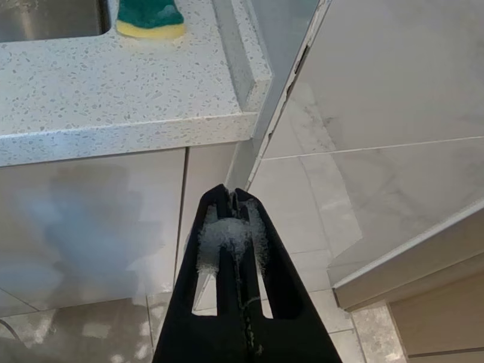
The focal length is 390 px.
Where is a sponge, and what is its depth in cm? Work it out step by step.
Pixel: (151, 20)
Opposite edges: (117, 19), (183, 19)
Size in pixels = 183 - 117 = 66 px
Real size ≈ 5.4 cm
Depth = focal length * real size / size in pixels = 390 * 5.4 / 66 = 31.9 cm
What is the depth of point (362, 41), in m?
0.226
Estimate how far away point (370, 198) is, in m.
0.467
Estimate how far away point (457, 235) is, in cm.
58.5
